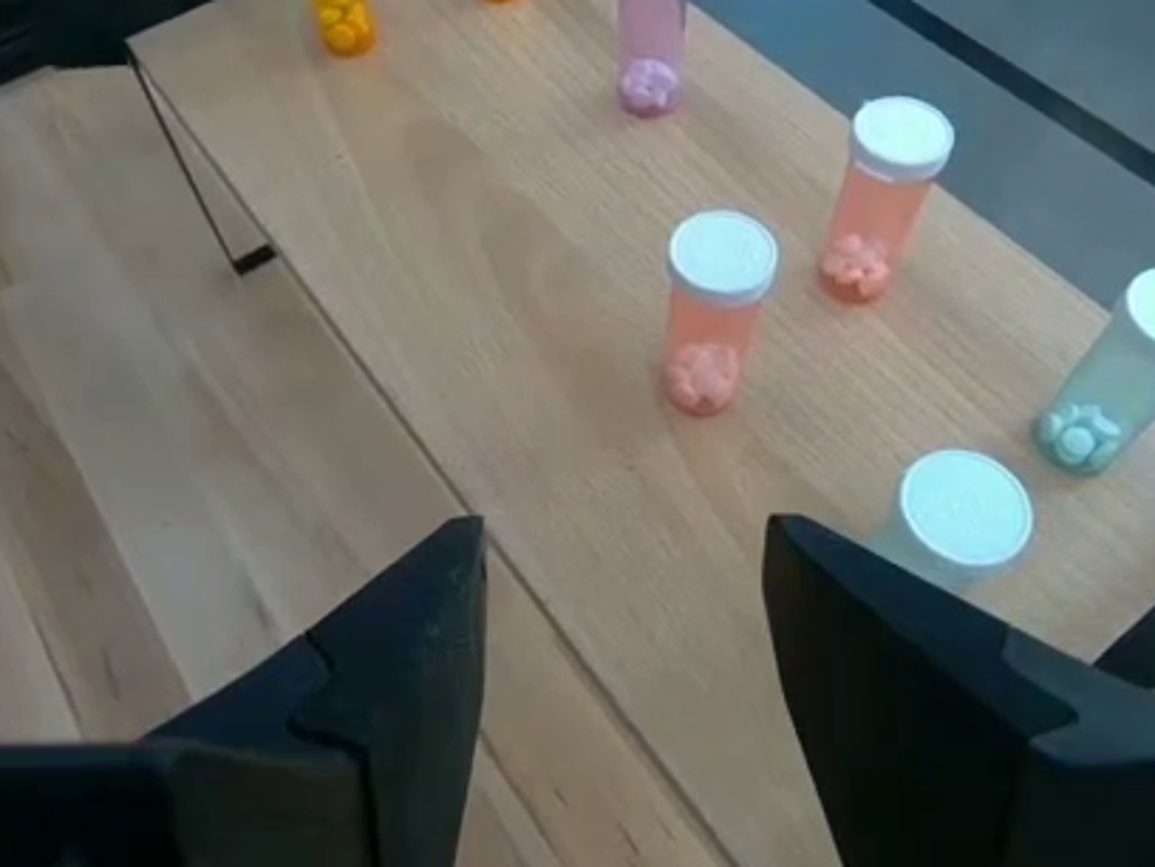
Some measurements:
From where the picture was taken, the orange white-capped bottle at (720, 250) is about 23cm away.
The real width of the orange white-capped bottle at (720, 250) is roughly 2cm.
